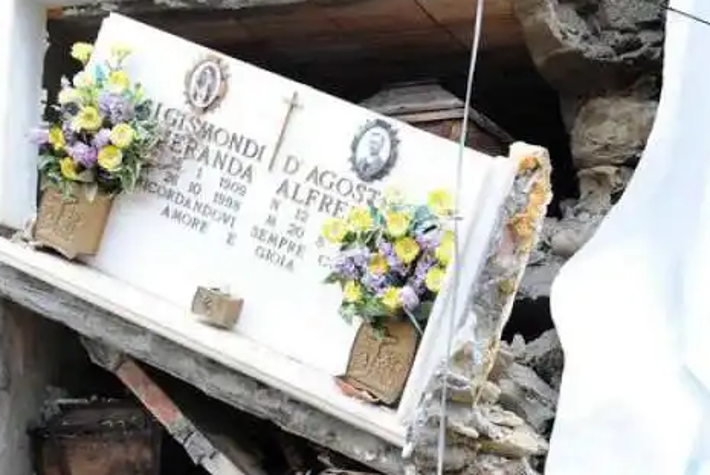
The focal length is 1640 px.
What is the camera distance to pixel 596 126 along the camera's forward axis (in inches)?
339

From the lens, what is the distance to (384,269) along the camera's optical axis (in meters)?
6.94

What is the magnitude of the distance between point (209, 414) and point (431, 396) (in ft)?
5.27

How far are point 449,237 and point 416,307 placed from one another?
1.08 feet

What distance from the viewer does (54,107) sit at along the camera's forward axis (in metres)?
8.20

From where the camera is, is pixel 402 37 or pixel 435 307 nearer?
pixel 435 307

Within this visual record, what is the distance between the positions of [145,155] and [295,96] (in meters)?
0.79

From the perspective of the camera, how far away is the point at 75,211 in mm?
7774

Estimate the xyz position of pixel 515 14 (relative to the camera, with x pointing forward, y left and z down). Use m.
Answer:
(8.08, -0.79, -1.10)

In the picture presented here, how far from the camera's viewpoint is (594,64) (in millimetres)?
8323

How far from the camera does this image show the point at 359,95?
9345 mm

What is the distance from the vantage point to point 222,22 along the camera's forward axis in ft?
27.8

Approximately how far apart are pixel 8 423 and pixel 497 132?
288cm

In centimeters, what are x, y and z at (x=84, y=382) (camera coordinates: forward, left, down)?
(882, 146, 78)

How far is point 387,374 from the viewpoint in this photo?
7030 mm

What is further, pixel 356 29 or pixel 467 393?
pixel 356 29

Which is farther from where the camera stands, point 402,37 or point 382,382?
point 402,37

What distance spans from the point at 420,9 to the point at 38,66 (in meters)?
1.98

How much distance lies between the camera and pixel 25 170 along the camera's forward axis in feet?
26.8

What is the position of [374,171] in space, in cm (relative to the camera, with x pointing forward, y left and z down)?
(723, -9, -29)

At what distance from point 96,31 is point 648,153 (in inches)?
117
